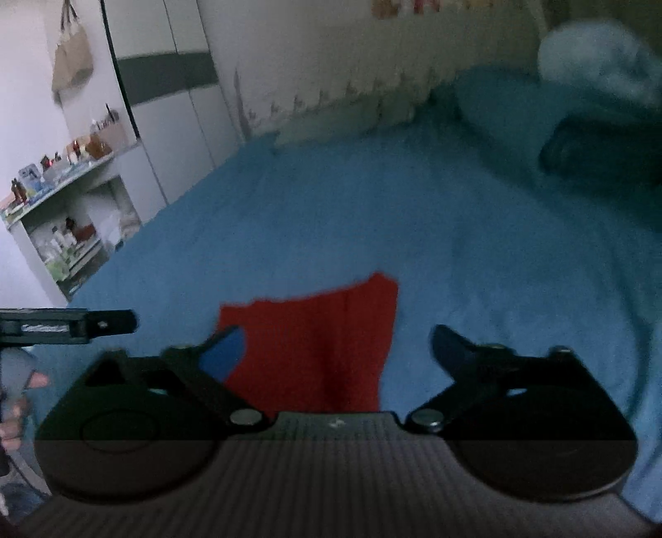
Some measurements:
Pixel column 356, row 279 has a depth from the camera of 0.47 m.
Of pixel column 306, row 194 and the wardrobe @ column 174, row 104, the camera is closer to pixel column 306, row 194.
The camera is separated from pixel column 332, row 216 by 0.68 m.
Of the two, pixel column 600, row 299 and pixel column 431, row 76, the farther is pixel column 431, row 76.
